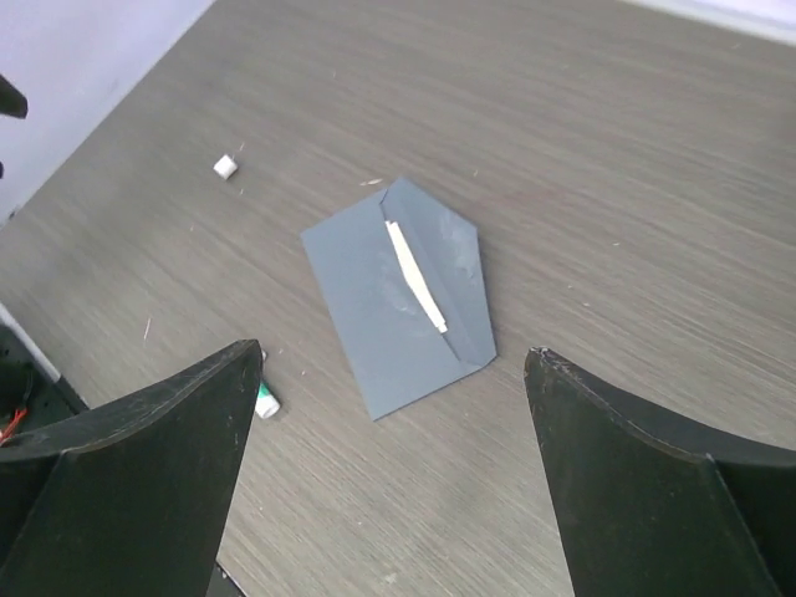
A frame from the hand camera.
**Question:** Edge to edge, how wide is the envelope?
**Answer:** Approximately 15.5 centimeters.

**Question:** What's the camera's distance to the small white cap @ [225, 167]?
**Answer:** 57.4 centimeters, roughly.

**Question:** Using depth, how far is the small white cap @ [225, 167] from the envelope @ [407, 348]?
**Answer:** Somewhere around 31.9 centimeters.

